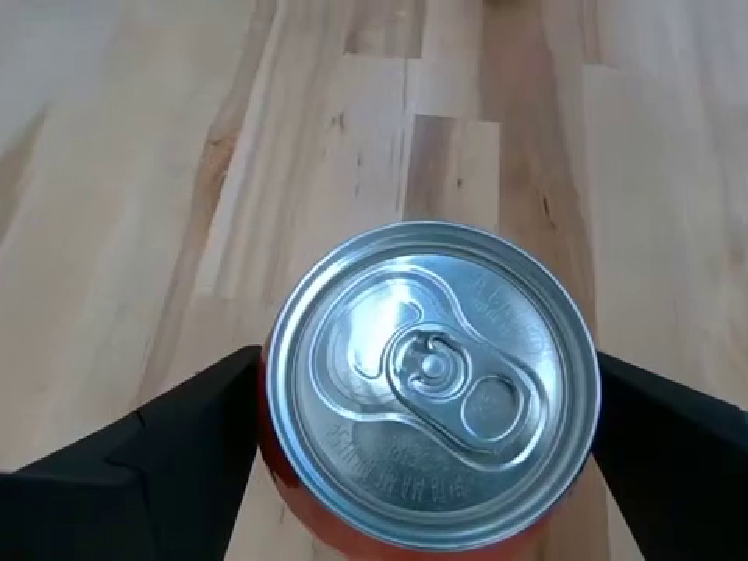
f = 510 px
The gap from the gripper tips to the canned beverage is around 0.026 m.
